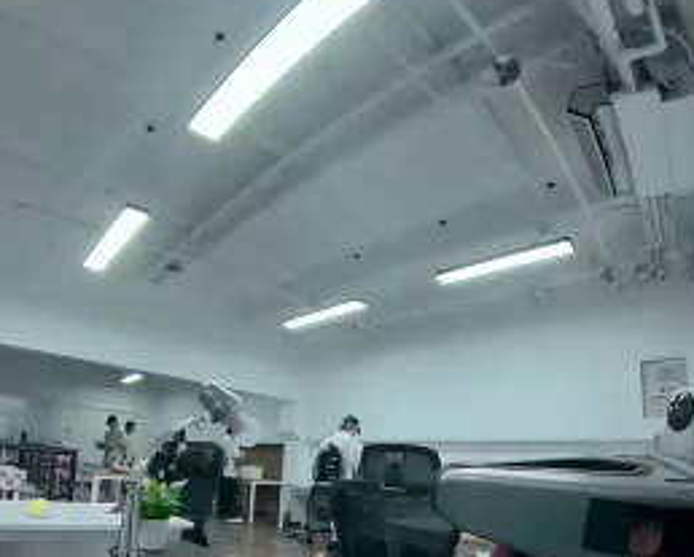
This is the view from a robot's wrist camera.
Question: Who's closer to the camera, point (275, 507) or point (173, 504)?
Answer: point (173, 504)

Question: Could you work out the distance between point (307, 157) and point (173, 504)? A rough figure will do.
Answer: 3.0 m

Question: I'm wondering how far point (63, 238) is from point (275, 507). A rough figure will do.
Answer: 4.4 m

Question: distance camera point (450, 361)
A rough figure will do.
Answer: 5.0 m

Question: I'd like the distance from the camera to point (63, 238). A rough figure will do.
Answer: 4.0 m

